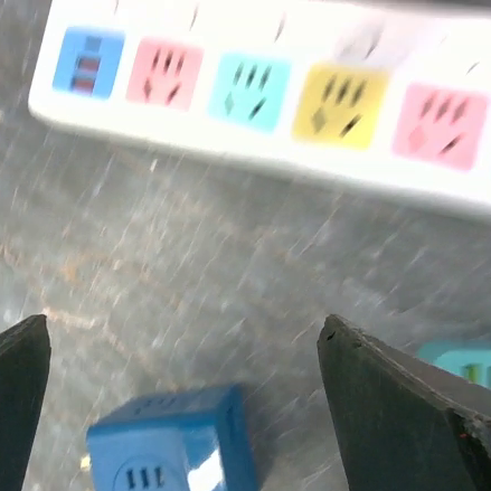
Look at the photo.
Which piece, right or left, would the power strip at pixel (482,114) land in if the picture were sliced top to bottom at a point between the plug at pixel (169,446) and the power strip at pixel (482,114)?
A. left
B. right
B
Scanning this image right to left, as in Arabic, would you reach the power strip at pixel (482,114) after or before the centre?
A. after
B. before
B
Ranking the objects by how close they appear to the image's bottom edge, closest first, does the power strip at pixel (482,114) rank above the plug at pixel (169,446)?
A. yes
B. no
B
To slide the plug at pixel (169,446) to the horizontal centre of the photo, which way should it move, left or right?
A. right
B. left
A
